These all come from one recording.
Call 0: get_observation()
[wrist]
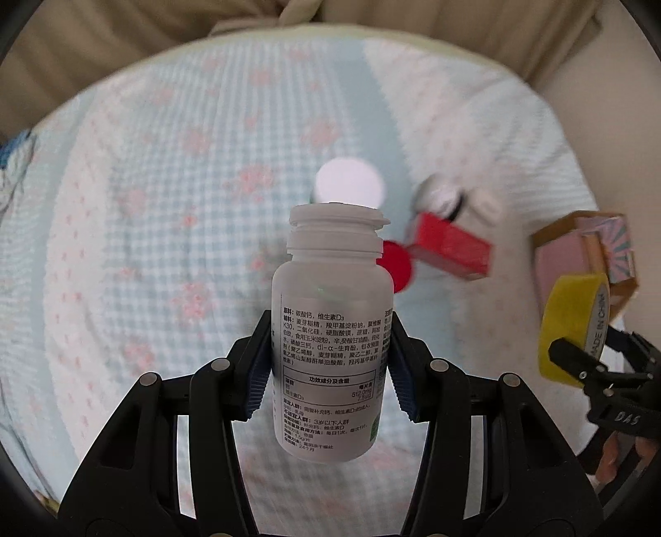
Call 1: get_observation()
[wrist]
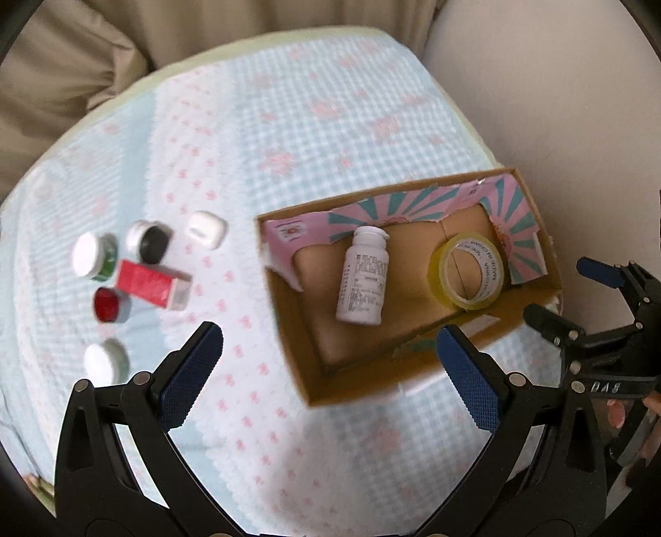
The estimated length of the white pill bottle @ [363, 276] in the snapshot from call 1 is 105 mm.
